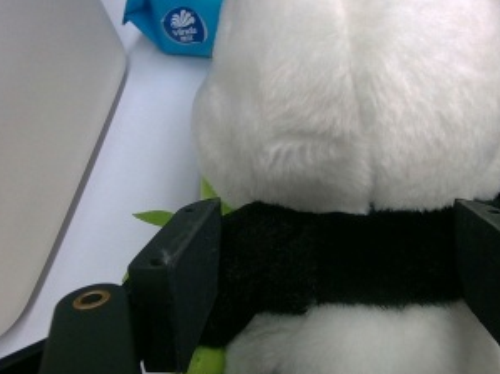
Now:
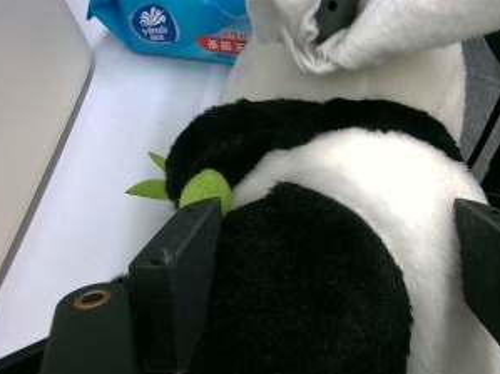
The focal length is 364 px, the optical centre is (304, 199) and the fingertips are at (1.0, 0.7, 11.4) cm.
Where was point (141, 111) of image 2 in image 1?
[172, 108]
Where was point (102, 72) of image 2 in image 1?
[137, 73]
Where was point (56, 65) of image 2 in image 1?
[95, 67]
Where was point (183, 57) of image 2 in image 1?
[210, 56]
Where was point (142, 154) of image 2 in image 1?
[175, 148]
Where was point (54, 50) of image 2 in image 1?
[94, 53]
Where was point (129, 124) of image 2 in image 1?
[162, 121]
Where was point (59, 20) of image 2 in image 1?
[97, 25]
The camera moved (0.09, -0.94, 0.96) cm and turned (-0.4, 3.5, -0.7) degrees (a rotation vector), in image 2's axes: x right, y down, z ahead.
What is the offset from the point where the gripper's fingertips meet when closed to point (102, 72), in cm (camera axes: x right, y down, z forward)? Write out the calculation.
Match in image 1: (137, 73)
Lens distortion: small
Without the rotation = (137, 73) rotated by (0.4, -3.5, 0.7) degrees = (110, 64)
Disparity in x = 110 - 102 = 8 px, too small to triangulate
Depth by eye: about 27.9 cm
Right of the camera = (x - centre x) * depth / focal length = (102 - 304) * 27.9 / 364 = -15.5 cm
Down from the camera = (y - centre y) * depth / focal length = (72 - 199) * 27.9 / 364 = -9.7 cm
From the fingertips = (right, down, depth) - fingertips = (-15.5, -9.7, 27.9) - (1.0, 0.7, 11.4) = (-16.5, -10.4, 16.5) cm
Would the fingertips close on that exact spot? no
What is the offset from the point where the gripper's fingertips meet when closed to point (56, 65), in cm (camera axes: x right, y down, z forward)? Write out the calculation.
Match in image 1: (95, 67)
Lens distortion: small
Without the rotation = (95, 67) rotated by (0.4, -3.5, 0.7) degrees = (65, 56)
Disparity in x = 65 - 56 = 9 px, too small to triangulate
Depth by eye: about 23.2 cm
Right of the camera: about -16.0 cm
Down from the camera: about -8.6 cm
From the fingertips = (right, down, depth) - fingertips = (-16.0, -8.6, 23.2) - (1.0, 0.7, 11.4) = (-17.0, -9.3, 11.8) cm
Would the fingertips close on that exact spot? no
